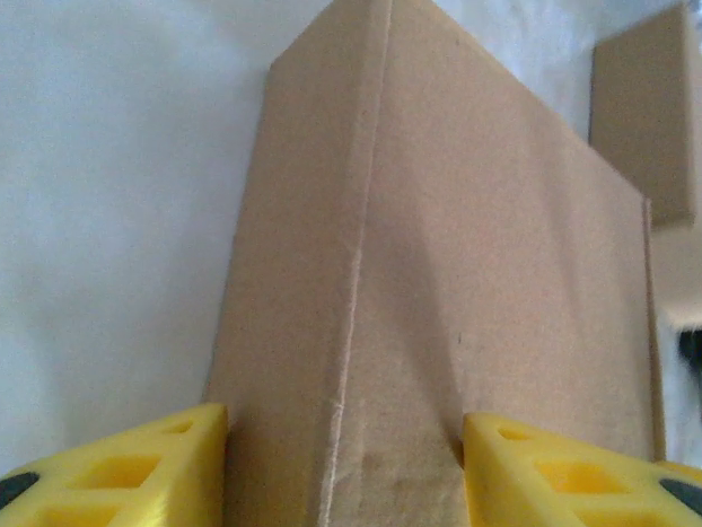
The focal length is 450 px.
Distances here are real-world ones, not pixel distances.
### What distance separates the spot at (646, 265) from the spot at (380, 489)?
~15.5 cm

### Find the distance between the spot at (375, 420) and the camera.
It's roughly 7.8 cm from the lens.

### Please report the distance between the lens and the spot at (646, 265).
Estimated at 17.7 cm.

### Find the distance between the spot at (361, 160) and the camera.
Somewhere near 8.7 cm.

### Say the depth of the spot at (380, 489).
That's 7.7 cm.

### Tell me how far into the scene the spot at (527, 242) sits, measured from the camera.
12.4 cm.

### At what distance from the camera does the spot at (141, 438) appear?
Maybe 7.5 cm.

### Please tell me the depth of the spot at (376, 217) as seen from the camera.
Roughly 8.7 cm.

